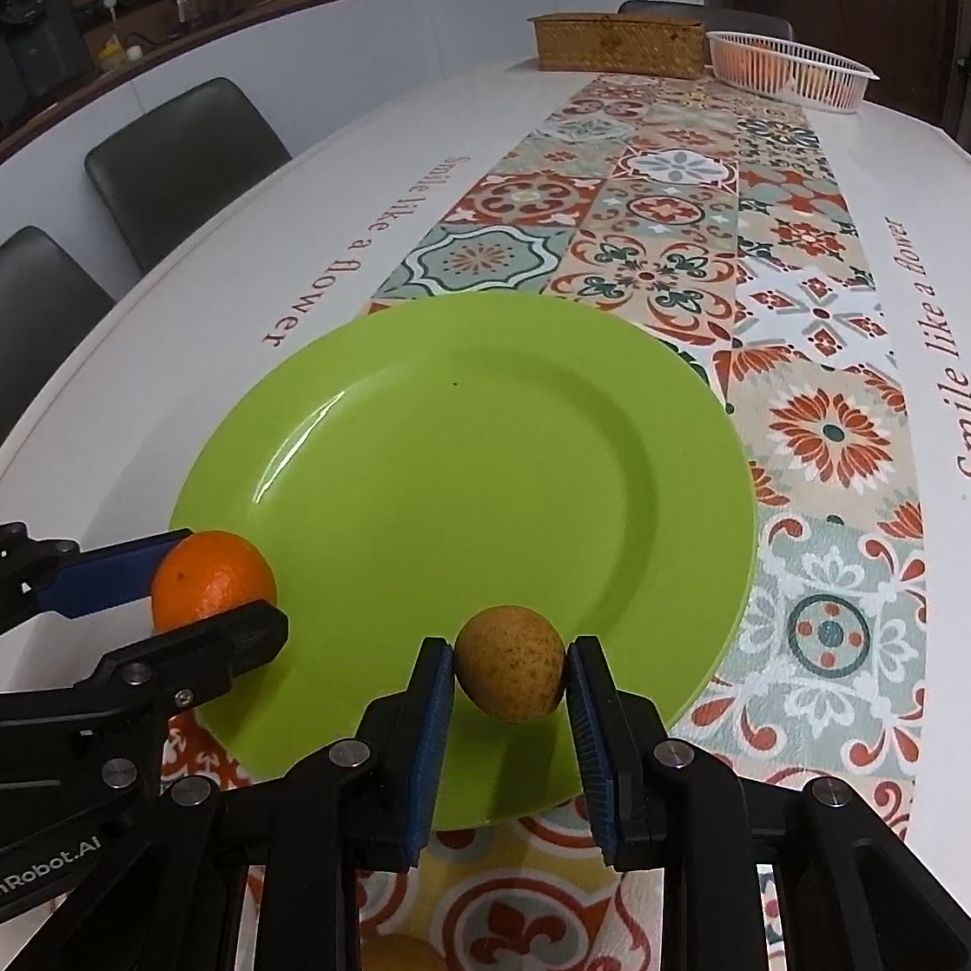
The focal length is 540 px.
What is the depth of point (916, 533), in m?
0.17
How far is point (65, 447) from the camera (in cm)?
26.9
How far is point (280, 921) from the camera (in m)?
0.04
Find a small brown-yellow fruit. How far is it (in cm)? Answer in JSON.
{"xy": [511, 663], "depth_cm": 11.1}
